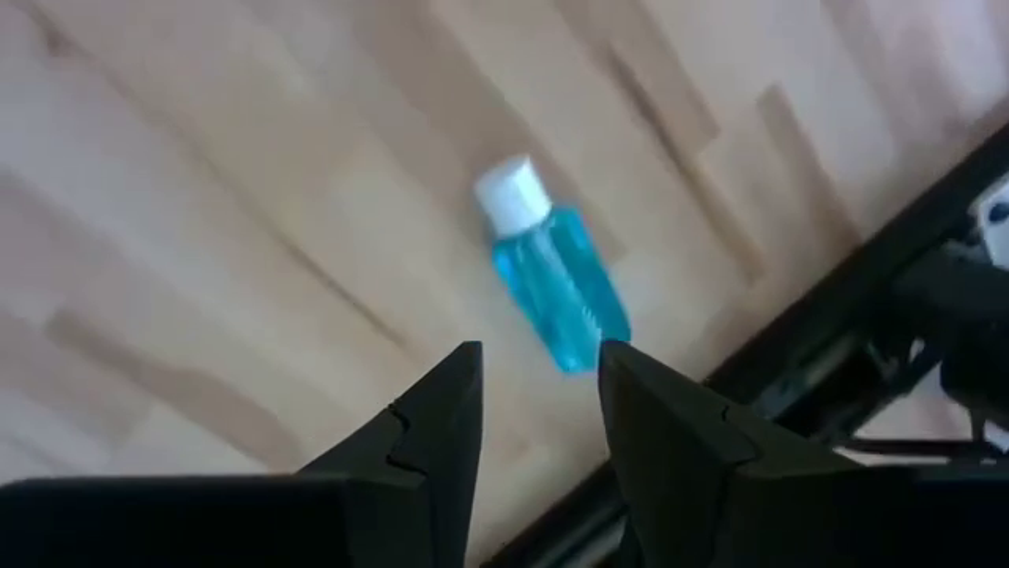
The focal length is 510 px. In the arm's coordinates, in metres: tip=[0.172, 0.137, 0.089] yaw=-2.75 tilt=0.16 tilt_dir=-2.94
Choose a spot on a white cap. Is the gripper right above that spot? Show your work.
White cap: at (513, 198)
Going straight down, the gripper lands at: (490, 237)
Error right in the image ≈ 0.006 m
Error up in the image ≈ 0.018 m
Image right, in the arm's axes = (cos(yaw), sin(yaw)) = (cos(-2.75), sin(-2.75)) = (-0.924, -0.382)
Image up, in the arm's axes = (-sin(yaw), cos(yaw)) = (0.382, -0.924)
Move = error right × image right + error up × image up = 0.006 × (-0.924, -0.382) + 0.018 × (0.382, -0.924) = (0.001, -0.019) m
New position = tip + move = (0.172, 0.137) + (0.001, -0.019) = (0.173, 0.118) m
Length of the move = √(0.001² + (-0.019)²) = 0.019 m
Lined up (within 0.02 m)? 0.019 < 0.02, so yes
